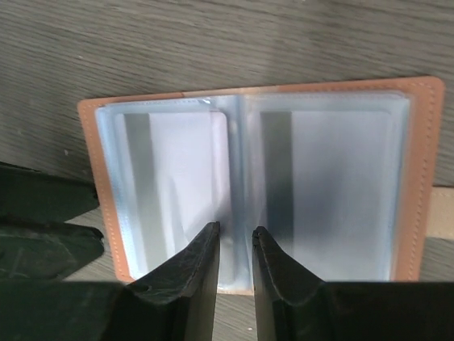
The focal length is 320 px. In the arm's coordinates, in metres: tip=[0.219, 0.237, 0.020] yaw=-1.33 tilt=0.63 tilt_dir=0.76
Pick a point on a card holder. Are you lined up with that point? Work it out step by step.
Card holder: at (324, 165)
Where the gripper would land, going straight down: (237, 228)
Offset right in the picture: about 0.037 m
Offset up in the picture: about 0.034 m
Picture right, in the arm's axes = (cos(yaw), sin(yaw)) = (cos(-1.33), sin(-1.33)) = (0.238, -0.971)
Picture up, in the arm's axes = (-sin(yaw), cos(yaw)) = (0.971, 0.238)
Move = offset right * picture right + offset up * picture up = 0.037 * (0.238, -0.971) + 0.034 * (0.971, 0.238) = (0.042, -0.028) m
New position = tip + move = (0.219, 0.237) + (0.042, -0.028) = (0.261, 0.209) m
Length of the move = sqrt(0.042^2 + (-0.028)^2) = 0.050 m
Lined up (within 0.02 m)? 0.050 >= 0.02, so no
